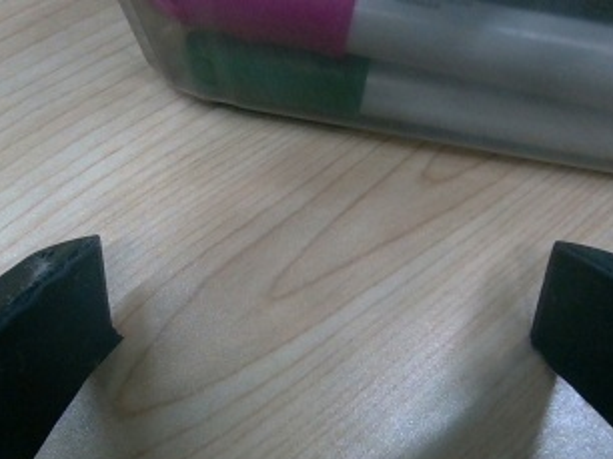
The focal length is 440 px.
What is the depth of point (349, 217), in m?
0.112
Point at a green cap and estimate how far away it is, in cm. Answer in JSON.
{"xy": [273, 77], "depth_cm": 10.5}
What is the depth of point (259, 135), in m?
0.122
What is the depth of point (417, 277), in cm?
10.5
